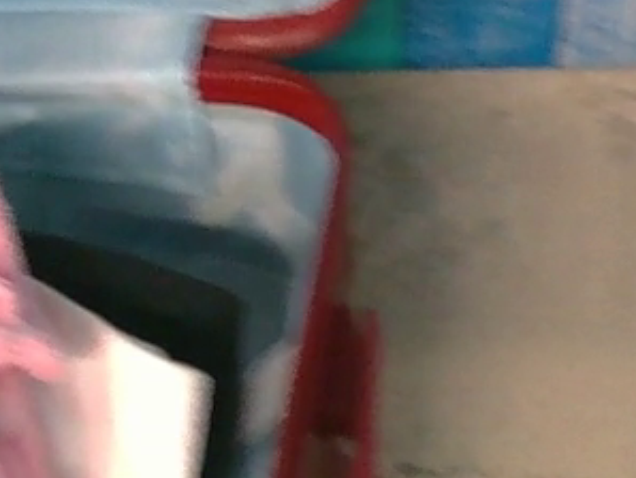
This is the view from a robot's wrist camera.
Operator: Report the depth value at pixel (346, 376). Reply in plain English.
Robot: That's 0.289m.
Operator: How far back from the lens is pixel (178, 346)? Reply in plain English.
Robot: I'd estimate 0.322m.
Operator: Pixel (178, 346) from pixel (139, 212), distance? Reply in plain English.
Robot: The distance is about 0.114m.
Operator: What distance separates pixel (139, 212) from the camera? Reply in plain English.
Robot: I'd estimate 0.416m.
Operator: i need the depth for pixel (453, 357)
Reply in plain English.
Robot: 0.400m.
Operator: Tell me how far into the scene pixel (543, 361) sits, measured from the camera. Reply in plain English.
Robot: I'd estimate 0.394m.
